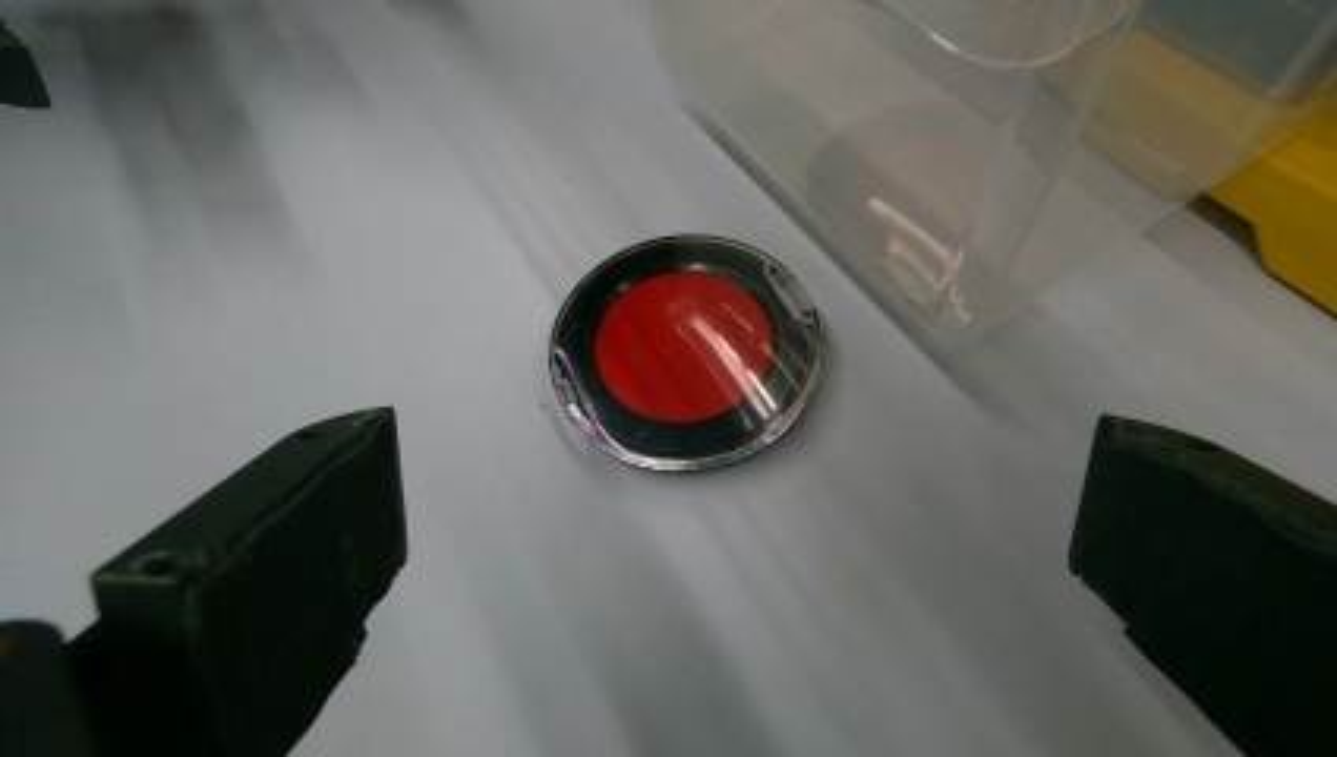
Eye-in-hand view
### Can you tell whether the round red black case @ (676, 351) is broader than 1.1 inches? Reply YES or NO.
YES

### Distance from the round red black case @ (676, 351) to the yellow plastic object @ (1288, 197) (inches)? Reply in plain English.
5.4 inches

